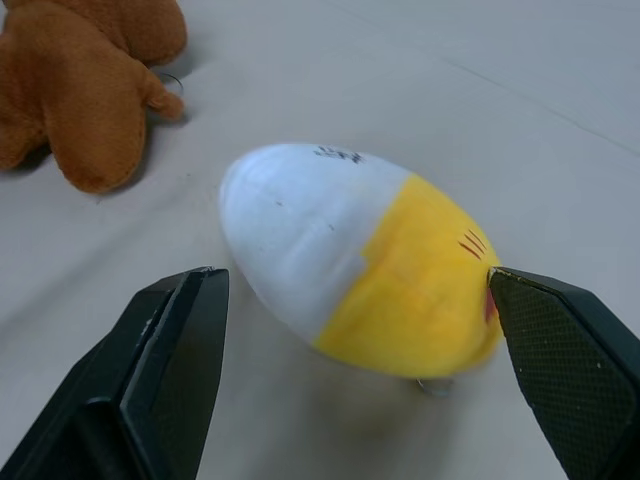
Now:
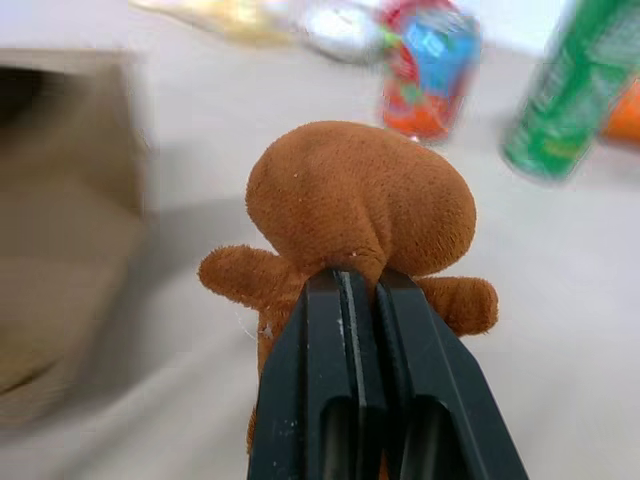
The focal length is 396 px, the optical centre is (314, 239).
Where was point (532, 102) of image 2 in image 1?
out of view
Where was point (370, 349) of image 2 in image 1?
on the gripper
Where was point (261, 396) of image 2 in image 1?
on the gripper
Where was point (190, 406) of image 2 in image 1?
out of view
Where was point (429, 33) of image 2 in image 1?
out of view
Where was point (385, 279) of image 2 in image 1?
on the gripper
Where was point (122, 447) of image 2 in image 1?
out of view
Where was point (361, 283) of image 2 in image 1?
on the gripper
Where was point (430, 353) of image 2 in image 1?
on the gripper
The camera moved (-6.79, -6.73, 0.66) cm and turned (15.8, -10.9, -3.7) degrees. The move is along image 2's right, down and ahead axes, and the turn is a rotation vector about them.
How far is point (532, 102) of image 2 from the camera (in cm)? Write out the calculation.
Match in image 1: out of view, so can't triangulate
Depth by eye: about 27.8 cm
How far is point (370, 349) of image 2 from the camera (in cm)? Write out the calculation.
Match in image 1: it moves with the camera, so can't triangulate
Depth by eye: about 6.7 cm
